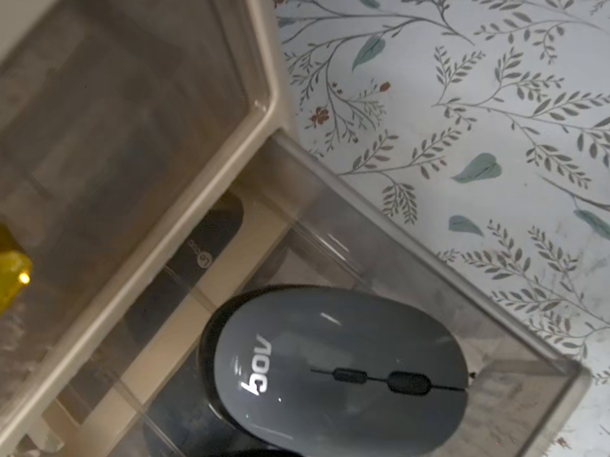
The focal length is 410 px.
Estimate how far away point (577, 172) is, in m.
0.270
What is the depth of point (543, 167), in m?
0.274
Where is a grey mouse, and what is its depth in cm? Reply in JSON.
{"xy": [333, 371], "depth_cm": 15.5}
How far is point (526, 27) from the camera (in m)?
0.295
